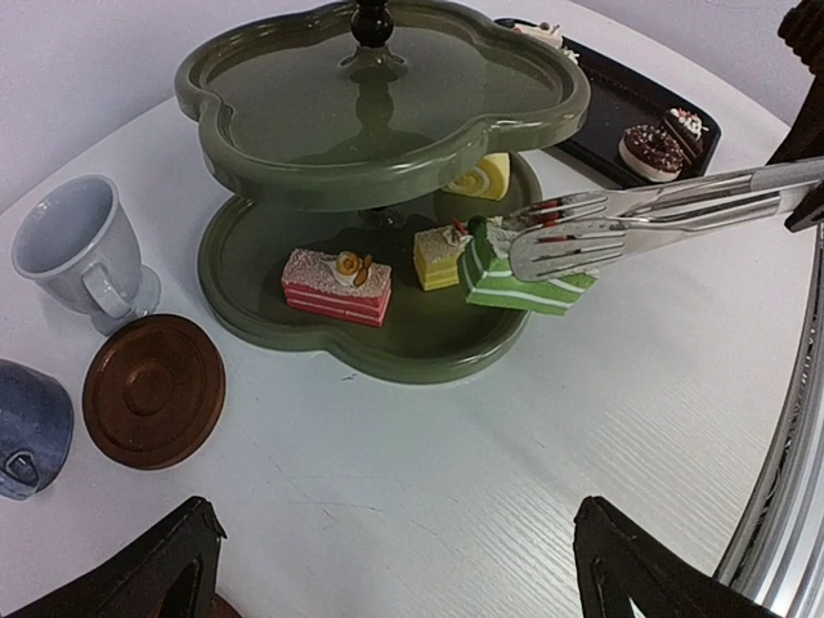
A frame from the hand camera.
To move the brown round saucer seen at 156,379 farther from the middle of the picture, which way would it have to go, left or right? left
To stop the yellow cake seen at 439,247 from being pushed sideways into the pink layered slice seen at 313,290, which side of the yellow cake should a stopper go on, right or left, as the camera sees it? left
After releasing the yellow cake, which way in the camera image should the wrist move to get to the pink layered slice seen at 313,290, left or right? left
